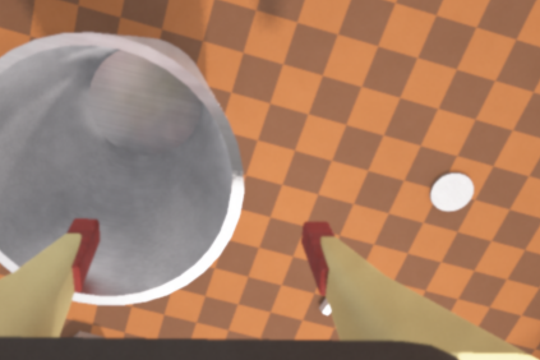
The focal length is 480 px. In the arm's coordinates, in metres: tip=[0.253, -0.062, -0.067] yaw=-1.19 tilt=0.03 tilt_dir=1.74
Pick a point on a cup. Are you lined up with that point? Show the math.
Cup: at (98, 161)
Spot straight below the gripper: (202, 210)
Offset right in the picture ≈ -0.047 m
Offset up in the picture ≈ 0.001 m
Picture right, in the arm's axes = (cos(yaw), sin(yaw)) = (cos(-1.19), sin(-1.19)) = (0.372, -0.928)
Picture up, in the arm's axes = (-sin(yaw), cos(yaw)) = (0.928, 0.372)
Move = offset right × picture right + offset up × picture up = -0.047 × (0.372, -0.928) + 0.001 × (0.928, 0.372) = (-0.017, 0.044) m
New position = tip + move = (0.253, -0.062) + (-0.017, 0.044) = (0.236, -0.018) m
Length of the move = √((-0.017)² + 0.044²) = 0.047 m
Lined up (within 0.02 m)? 0.047 ≥ 0.02, so no
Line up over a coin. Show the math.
Coin: at (451, 192)
Spot straight below the gripper: (202, 210)
Offset right in the picture ≈ 0.119 m
Offset up in the picture ≈ -0.020 m (measured parallel to the ground, though from here the point appears above the landing spot)
Picture right, in the arm's axes = (cos(yaw), sin(yaw)) = (cos(-1.19), sin(-1.19)) = (0.372, -0.928)
Picture up, in the arm's axes = (-sin(yaw), cos(yaw)) = (0.928, 0.372)
Move = offset right × picture right + offset up × picture up = 0.119 × (0.372, -0.928) + (-0.020) × (0.928, 0.372) = (0.026, -0.118) m
New position = tip + move = (0.253, -0.062) + (0.026, -0.118) = (0.279, -0.180) m
Length of the move = √(0.026² + (-0.118)²) = 0.121 m
Lined up already (within 0.02 m)? 0.121 ≥ 0.02, so no
